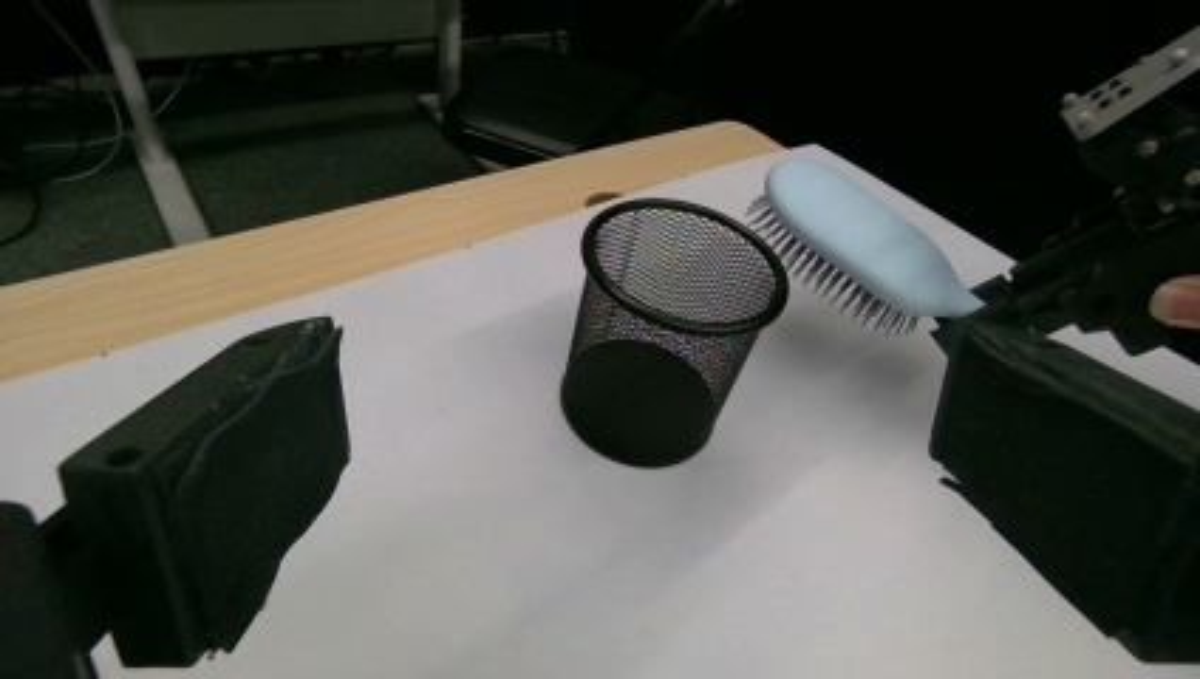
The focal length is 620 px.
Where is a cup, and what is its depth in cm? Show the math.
Location: (686, 287)
Edges: (587, 439), (716, 213)
Apparent size = √((716 − 587)² + (439 − 213)²) = 260 px
Physical size ≈ 12.5 cm
Distance = focal length × physical size / apparent size = 620 × 12.5 / 260 = 29.8 cm
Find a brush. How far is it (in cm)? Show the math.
Location: (853, 247)
Edges: (764, 187), (944, 315)
Apparent size = √((944 − 764)² + (315 − 187)²) = 221 px
Physical size ≈ 11.5 cm
Distance = focal length × physical size / apparent size = 620 × 11.5 / 221 = 32.3 cm
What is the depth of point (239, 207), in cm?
136.0
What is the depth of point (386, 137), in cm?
167.3
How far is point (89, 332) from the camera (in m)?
0.324
